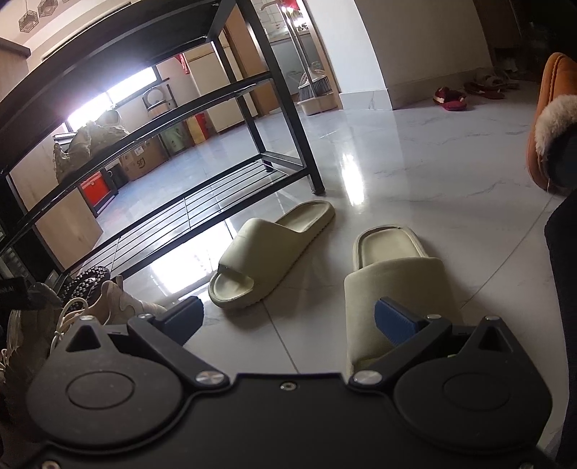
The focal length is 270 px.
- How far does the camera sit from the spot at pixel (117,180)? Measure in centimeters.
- Maybe 251.4 cm.
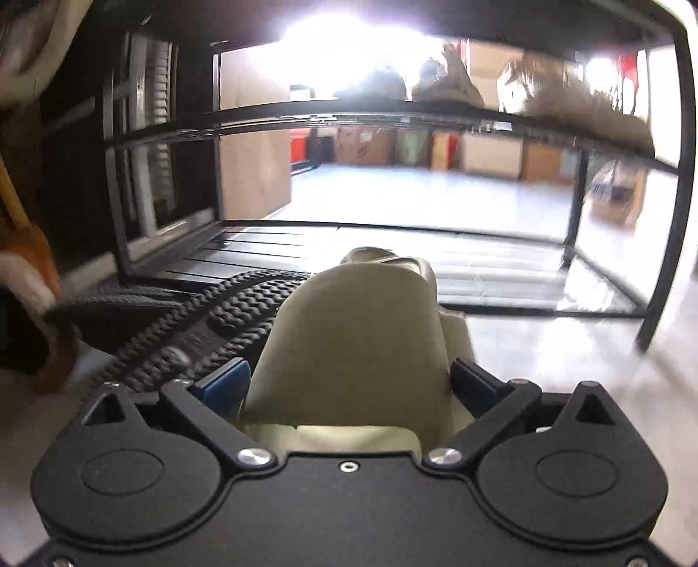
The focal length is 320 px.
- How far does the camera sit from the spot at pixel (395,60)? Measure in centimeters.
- Maybe 26.7 cm.
